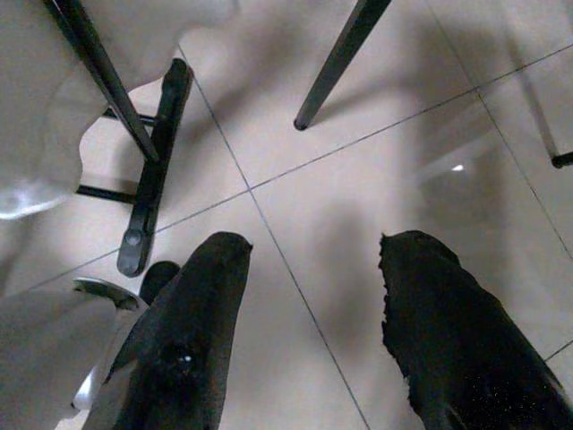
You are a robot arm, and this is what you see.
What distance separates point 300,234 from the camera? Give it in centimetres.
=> About 69.1 centimetres
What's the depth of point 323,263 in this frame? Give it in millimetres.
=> About 692 millimetres
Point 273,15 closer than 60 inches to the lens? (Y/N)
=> Y
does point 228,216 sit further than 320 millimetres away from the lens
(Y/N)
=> Y
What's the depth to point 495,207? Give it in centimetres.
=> About 78.4 centimetres
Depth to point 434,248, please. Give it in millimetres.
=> About 87 millimetres
